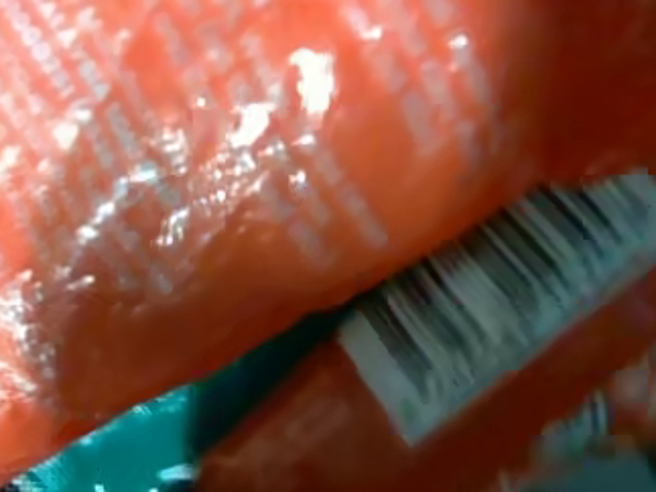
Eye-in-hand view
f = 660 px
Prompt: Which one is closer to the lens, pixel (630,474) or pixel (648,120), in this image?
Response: pixel (648,120)

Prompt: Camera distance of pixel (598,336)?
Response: 0.061 m

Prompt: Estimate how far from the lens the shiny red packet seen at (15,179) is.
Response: 0.048 m

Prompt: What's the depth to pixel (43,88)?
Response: 0.046 m

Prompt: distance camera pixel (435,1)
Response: 0.049 m

